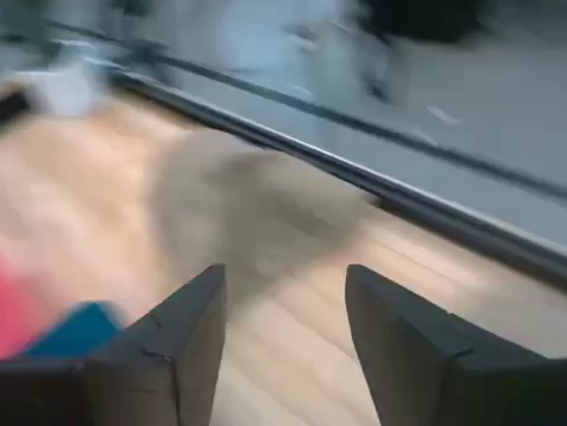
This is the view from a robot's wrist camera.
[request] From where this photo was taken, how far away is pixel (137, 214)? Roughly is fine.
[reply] 42 cm
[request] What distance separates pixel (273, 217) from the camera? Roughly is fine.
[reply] 34 cm
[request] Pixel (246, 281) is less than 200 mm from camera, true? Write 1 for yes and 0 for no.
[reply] 0
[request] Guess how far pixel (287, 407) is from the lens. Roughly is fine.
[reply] 27 cm
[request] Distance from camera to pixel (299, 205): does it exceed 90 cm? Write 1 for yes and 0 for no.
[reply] 0
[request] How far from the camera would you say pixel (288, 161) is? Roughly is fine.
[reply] 36 cm
